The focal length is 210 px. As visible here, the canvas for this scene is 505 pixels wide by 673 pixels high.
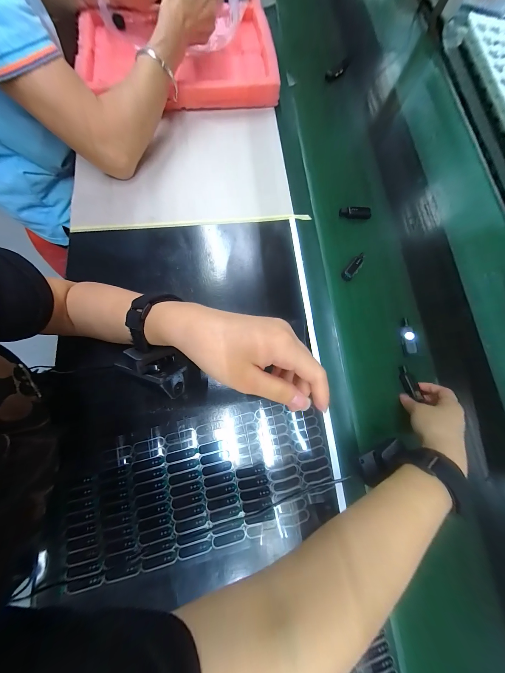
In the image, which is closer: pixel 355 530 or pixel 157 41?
pixel 355 530

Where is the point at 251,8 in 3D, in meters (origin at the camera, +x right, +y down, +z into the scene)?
(-0.002, -0.678, 0.442)

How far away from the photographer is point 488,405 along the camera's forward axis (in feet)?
1.49

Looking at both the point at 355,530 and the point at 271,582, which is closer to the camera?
the point at 271,582

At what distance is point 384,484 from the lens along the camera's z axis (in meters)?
0.22

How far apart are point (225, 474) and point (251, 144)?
22.68 inches

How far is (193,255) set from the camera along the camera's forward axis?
34.7 centimetres

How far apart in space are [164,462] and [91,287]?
0.23 metres

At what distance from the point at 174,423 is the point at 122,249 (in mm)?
287

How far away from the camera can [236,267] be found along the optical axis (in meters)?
0.35

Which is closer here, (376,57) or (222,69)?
(222,69)

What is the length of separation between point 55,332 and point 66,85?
1.000ft

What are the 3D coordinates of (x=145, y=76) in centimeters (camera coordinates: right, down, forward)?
(-15.4, -37.7, 31.0)

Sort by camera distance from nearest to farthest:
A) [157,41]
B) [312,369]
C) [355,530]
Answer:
1. [312,369]
2. [355,530]
3. [157,41]

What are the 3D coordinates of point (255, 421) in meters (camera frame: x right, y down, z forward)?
(0.004, 0.116, 0.294)

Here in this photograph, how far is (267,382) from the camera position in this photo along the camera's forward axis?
146 millimetres

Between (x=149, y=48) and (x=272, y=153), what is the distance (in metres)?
0.23

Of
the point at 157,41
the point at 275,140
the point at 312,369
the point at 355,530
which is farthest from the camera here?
the point at 275,140

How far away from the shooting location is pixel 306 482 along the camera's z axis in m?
0.28

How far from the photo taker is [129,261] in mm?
346

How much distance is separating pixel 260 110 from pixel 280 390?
1.861 ft

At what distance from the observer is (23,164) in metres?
0.41

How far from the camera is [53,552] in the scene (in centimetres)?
24.9
